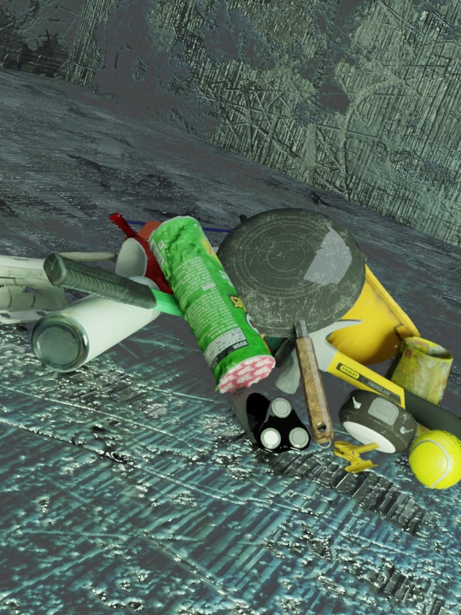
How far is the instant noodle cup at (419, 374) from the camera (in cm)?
104.0
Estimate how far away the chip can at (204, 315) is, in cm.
93.8
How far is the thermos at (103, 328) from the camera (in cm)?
92.5
